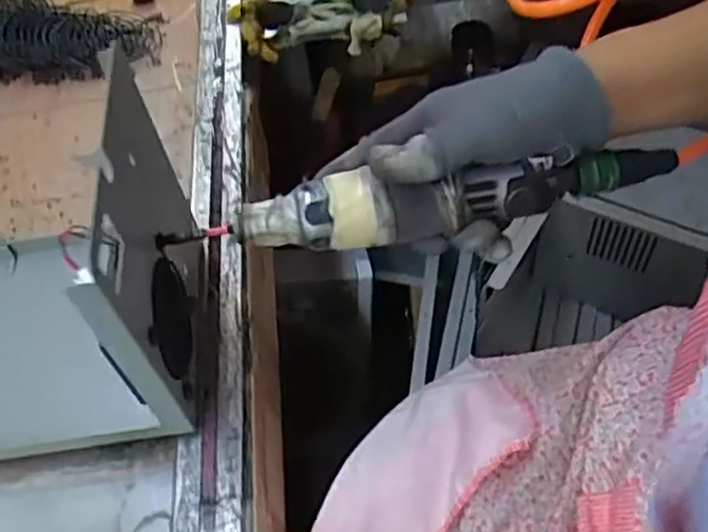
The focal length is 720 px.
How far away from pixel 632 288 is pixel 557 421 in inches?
11.60

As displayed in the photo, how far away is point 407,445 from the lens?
1.653 feet

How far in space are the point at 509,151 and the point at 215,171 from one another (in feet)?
0.82

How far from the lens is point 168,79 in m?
0.60

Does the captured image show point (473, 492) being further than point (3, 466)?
Yes

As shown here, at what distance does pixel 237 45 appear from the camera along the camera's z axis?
2.062ft

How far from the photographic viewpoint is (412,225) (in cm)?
38.9

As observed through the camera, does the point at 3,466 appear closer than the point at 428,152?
No

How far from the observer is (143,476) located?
0.41 m

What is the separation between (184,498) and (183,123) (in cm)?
30.5

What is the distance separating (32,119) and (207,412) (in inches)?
12.61

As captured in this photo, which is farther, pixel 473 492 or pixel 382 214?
pixel 473 492

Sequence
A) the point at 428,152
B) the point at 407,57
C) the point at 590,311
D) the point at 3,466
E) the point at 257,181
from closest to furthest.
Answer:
the point at 428,152 < the point at 3,466 < the point at 257,181 < the point at 590,311 < the point at 407,57

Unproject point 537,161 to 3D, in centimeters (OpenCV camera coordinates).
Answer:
(9.9, -5.7, 38.9)

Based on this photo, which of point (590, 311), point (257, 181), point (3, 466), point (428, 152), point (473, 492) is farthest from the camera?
point (590, 311)

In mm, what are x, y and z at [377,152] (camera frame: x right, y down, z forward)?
(12, -57, 363)

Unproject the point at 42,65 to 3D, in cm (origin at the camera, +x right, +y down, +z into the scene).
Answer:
(-26.1, -16.8, 60.1)

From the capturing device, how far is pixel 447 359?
2.668 feet

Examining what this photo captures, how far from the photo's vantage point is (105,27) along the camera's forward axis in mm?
611

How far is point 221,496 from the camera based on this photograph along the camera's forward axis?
0.40 metres

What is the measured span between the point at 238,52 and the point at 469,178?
0.33m

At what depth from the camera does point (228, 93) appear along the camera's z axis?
58.8 cm

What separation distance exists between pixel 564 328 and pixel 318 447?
0.42 meters
